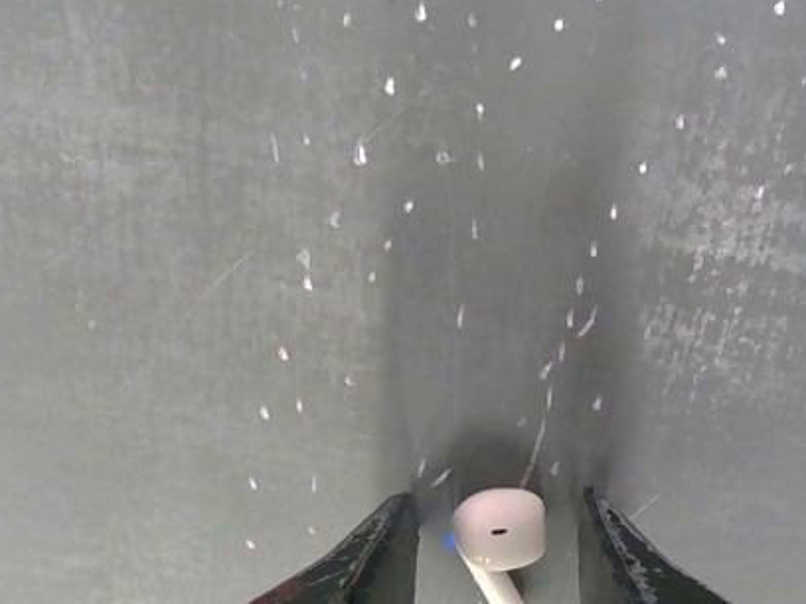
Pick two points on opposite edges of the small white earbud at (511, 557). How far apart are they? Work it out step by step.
Real size ≈ 1.5 cm
Edge pixels: (463, 557), (540, 557)
Apparent size = 540 - 463 = 77 px
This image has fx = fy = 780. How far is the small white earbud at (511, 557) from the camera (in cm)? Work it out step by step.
Depth = focal length × real size / apparent size = 780 × 1.5 / 77 = 15.2 cm
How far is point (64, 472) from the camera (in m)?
0.152
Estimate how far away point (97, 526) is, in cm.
15.6
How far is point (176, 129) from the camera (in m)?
0.126
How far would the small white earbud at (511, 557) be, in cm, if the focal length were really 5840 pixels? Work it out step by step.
Depth = focal length × real size / apparent size = 5840 × 1.5 / 77 = 113.8 cm
